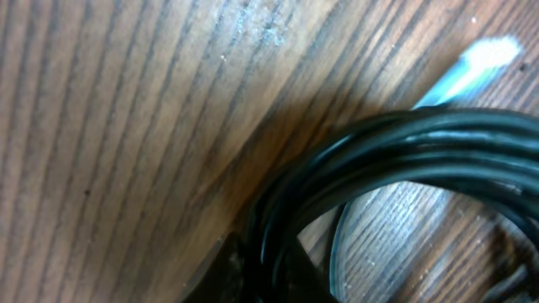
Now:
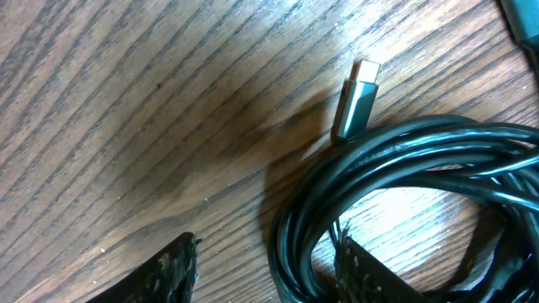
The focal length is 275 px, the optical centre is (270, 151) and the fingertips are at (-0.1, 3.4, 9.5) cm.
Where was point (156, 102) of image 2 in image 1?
[91, 208]
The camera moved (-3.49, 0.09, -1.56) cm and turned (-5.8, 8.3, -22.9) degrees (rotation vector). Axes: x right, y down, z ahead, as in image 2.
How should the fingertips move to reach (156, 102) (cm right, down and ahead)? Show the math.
Same point in image 1: (91, 208)
Lens distortion: small
Without the rotation = (91, 208) rotated by (5.8, -8.3, 22.9) degrees = (26, 94)
Parallax in x = 26 − 156 = -130 px
Pixels from centre = 26 − 270 = -244 px
Depth = (focal length × move right − pixels from centre × move ahead) ÷ parallax = (275 × (-3.49) − (-244) × (-1.56)) ÷ (-130) = (-959.75 − 380.64) ÷ (-130) = -1340.39 ÷ (-130) = 10.3 cm
Right of the camera = (x − centre x) × depth ÷ focal length = (156 − 270) × 10.3 ÷ 275 = -4.3 cm
Down from the camera = (y − centre y) × depth ÷ focal length = (102 − 151) × 10.3 ÷ 275 = -1.8 cm
From the fingertips = (right, down, depth) − fingertips = (-4.3, -1.8, 10.3) − (-0.1, 3.4, 9.5) = (-4.2, -5.2, 0.8) cm
Between the fingers? no
